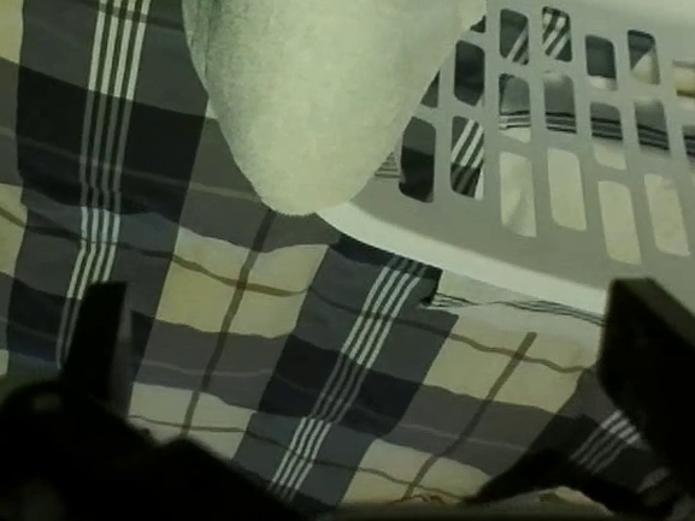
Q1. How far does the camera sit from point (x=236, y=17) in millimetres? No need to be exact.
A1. About 381 mm.

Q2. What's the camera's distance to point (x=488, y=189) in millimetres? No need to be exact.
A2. About 534 mm.

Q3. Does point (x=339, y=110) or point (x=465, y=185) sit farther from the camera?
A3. Point (x=465, y=185).

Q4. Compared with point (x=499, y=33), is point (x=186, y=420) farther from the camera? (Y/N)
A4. Y.

